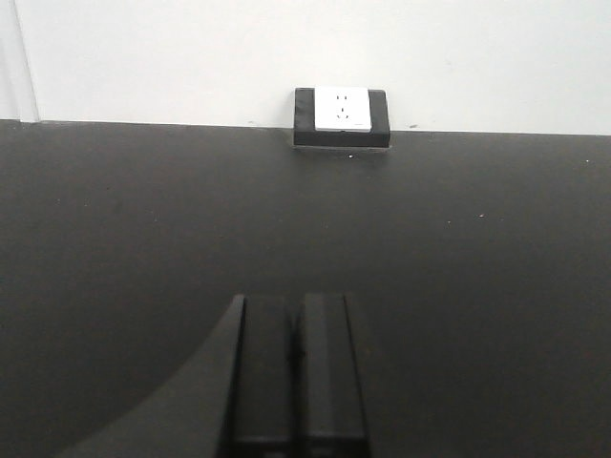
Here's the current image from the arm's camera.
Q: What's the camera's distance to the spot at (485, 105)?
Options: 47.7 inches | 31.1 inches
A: 31.1 inches
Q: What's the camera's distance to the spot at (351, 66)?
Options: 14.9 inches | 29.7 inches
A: 29.7 inches
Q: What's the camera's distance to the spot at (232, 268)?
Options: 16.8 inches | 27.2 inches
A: 16.8 inches
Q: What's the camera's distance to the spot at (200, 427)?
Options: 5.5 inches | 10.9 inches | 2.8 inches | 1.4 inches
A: 2.8 inches
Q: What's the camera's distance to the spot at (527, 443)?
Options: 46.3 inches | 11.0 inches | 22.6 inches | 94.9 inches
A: 11.0 inches
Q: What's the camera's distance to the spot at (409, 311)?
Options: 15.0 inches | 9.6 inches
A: 15.0 inches
